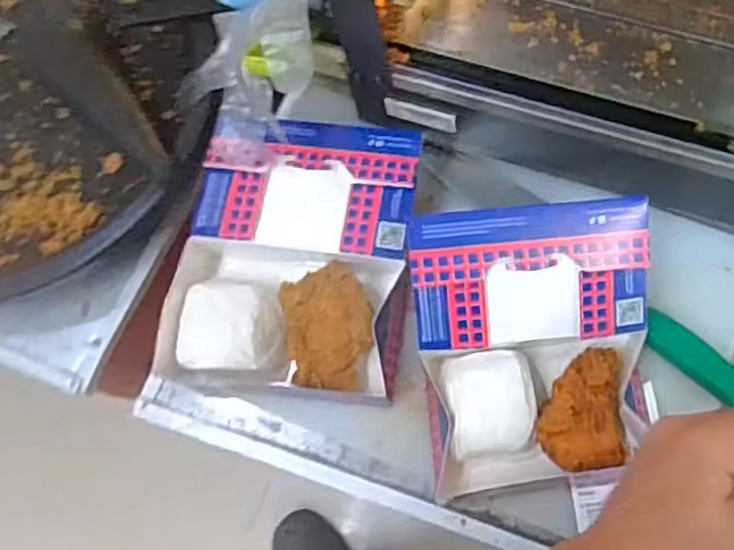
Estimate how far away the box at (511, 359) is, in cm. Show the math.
Edges: (530, 204), (528, 482)
True size ≈ 20.9 cm
Size in pixels = √((530 − 528)² + (482 − 204)²) = 278 px
Focal length ≈ 730 px
Depth = focal length × true size / size in pixels = 730 × 20.9 / 278 = 54.9 cm
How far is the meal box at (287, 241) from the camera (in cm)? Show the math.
Edges: (287, 120), (287, 391)
True size ≈ 22.1 cm
Size in pixels = 391 − 120 = 271 px
Depth = focal length × true size / size in pixels = 730 × 22.1 / 271 = 59.5 cm
